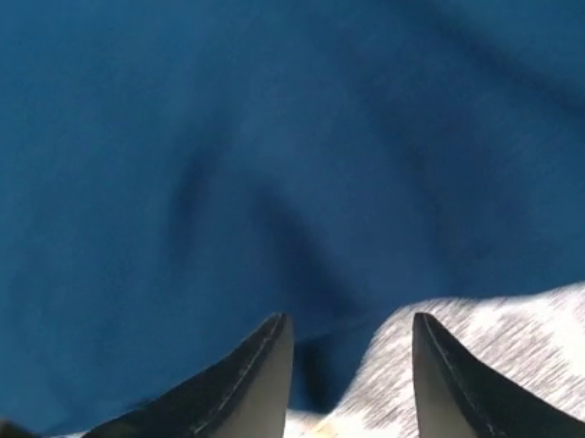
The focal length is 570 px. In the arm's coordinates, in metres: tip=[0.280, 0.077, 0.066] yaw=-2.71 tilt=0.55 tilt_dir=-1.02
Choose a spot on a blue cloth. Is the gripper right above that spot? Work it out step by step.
Blue cloth: at (188, 118)
Spot straight below the gripper: (362, 268)
Gap right in the image: about -0.055 m
Gap up in the image: about 0.050 m
Image right, in the arm's axes = (cos(yaw), sin(yaw)) = (cos(-2.71), sin(-2.71)) = (-0.908, -0.418)
Image up, in the arm's axes = (-sin(yaw), cos(yaw)) = (0.418, -0.908)
Move = gap right * image right + gap up * image up = -0.055 * (-0.908, -0.418) + 0.050 * (0.418, -0.908) = (0.071, -0.022) m
Goal = tip + move = (0.280, 0.077) + (0.071, -0.022) = (0.351, 0.055) m
Length of the move = sqrt(0.071^2 + (-0.022)^2) = 0.074 m
Lined up (within 0.02 m)? 0.074 >= 0.02, so no
